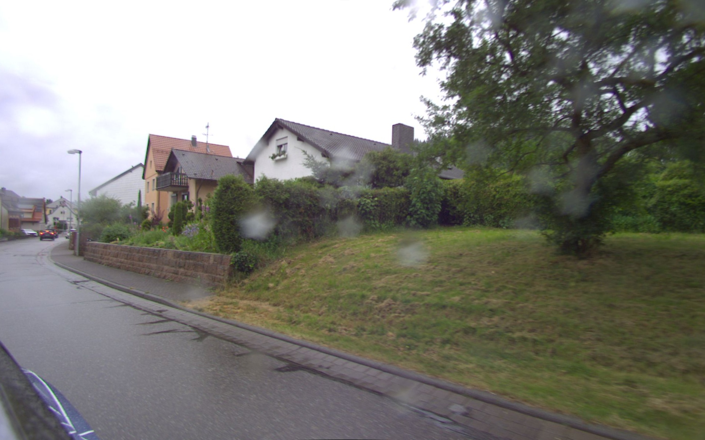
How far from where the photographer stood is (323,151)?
59.4 ft

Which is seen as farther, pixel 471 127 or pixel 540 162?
pixel 540 162

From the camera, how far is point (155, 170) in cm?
4134

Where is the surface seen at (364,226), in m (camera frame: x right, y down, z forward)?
(0.61, 0.24, 12.43)

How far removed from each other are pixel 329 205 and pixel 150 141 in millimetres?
41870

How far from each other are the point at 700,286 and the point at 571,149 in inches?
147

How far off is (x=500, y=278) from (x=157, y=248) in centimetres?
1198

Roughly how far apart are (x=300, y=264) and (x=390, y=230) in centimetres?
476

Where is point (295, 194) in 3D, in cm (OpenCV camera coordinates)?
(-145, -68, 1027)

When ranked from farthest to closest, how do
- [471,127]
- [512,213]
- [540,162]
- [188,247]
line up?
[512,213] > [188,247] > [540,162] > [471,127]

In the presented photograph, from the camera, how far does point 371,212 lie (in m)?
12.8

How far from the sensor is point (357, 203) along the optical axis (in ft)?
39.6

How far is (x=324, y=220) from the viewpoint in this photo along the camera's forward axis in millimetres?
11294

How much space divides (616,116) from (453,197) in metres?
8.76

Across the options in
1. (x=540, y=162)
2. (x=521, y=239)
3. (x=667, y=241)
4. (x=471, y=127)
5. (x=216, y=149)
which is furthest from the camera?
(x=216, y=149)

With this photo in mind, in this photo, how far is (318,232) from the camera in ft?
36.4

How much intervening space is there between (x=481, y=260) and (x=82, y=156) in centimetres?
2565

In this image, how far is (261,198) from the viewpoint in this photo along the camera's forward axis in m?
9.77

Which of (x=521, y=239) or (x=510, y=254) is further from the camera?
(x=521, y=239)

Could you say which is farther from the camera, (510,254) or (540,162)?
(540,162)

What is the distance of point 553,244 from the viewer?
7.24 meters

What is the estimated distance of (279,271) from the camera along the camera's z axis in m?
8.77

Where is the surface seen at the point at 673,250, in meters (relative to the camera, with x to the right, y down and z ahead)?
(5.34, 0.50, 5.98)
